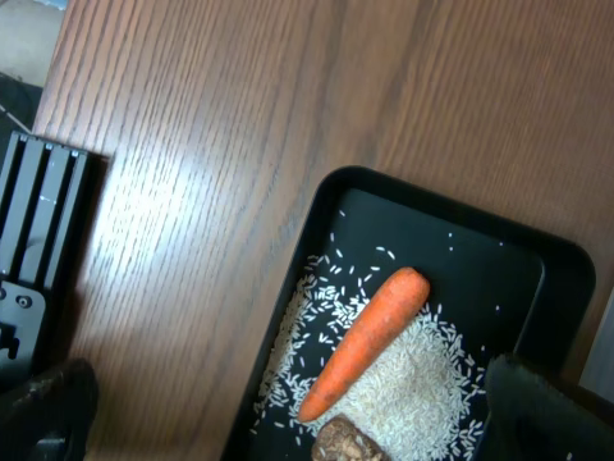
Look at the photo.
Input: Tell me if the carrot located at 386,315 would slide into a 5 cm opening without touching the sides. Reply YES or NO.
Output: YES
Input: How long is the carrot located at 386,315 in actual size in centimetres? A rough figure will do.
Output: 14 cm
Input: For this image, determine the depth of the carrot located at 386,315. (Unit: centimetres) A rough figure will do.
Output: 28 cm
